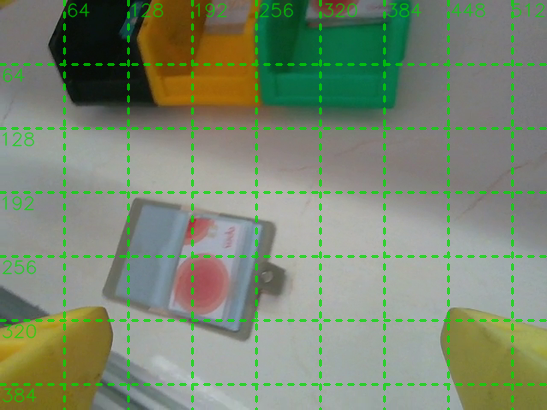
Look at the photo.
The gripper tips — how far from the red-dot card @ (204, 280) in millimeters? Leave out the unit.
217
